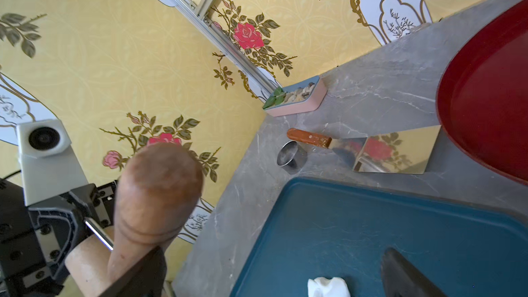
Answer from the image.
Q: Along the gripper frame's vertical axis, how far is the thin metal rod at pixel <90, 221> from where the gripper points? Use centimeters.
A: You'd move 5.8 centimeters down.
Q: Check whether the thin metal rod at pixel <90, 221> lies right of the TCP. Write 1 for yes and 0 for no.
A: 0
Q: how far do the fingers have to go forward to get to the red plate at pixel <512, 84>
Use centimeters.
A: 22.3 centimeters forward.
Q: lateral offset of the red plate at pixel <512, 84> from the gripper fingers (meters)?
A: Best guess: 0.308 meters to the right.
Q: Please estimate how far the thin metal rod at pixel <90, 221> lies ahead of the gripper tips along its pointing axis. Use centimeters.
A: Around 7.1 centimeters to go.
